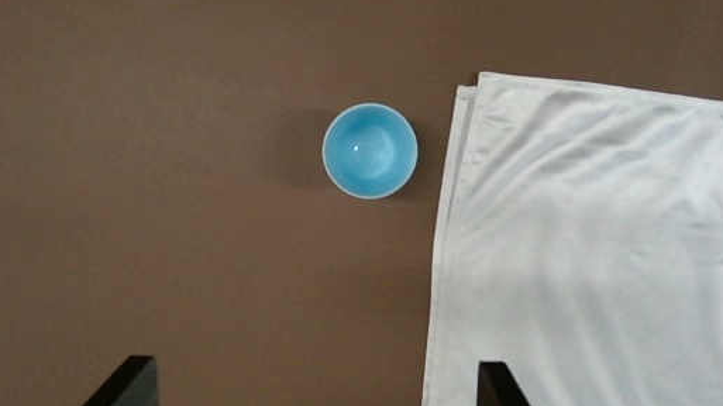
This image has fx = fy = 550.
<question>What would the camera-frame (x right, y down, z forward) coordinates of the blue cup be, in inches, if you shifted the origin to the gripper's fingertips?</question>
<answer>(1.0, -3.9, 13.9)</answer>
